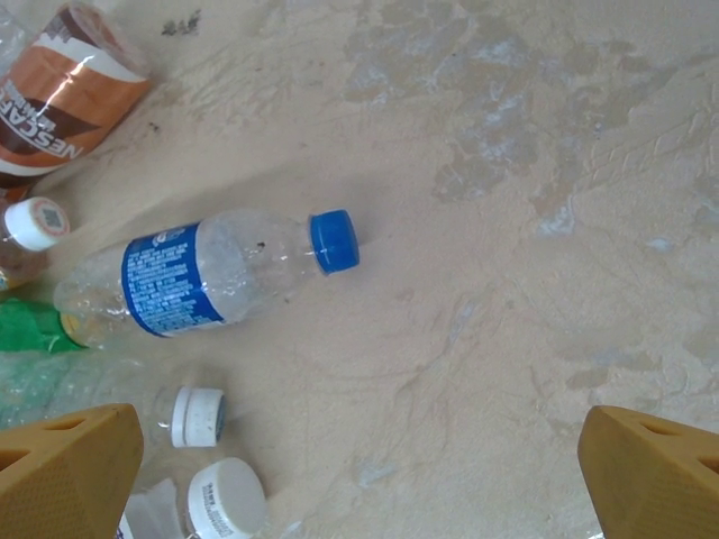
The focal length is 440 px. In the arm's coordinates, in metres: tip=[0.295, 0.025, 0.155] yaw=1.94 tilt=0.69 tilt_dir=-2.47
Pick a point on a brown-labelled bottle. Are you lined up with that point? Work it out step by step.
Brown-labelled bottle: pixel (67, 96)
Spot straight below the gripper: (427, 380)
Error right in the image ≈ -0.194 m
Error up in the image ≈ 0.160 m
Image right, in the arm's axes = (cos(yaw), sin(yaw)) = (cos(1.94), sin(1.94)) = (-0.361, 0.933)
Image up, in the arm's axes = (-sin(yaw), cos(yaw)) = (-0.933, -0.361)
Move = error right · image right + error up · image up = -0.194 · (-0.361, 0.933) + 0.160 · (-0.933, -0.361) = (-0.079, -0.239) m
Target = tip + move = (0.295, 0.025) + (-0.079, -0.239) = (0.216, -0.214) m
Length of the move = √((-0.079)² + (-0.239)²) = 0.252 m
Lined up (within 0.02 m)? 0.252 ≥ 0.02, so no
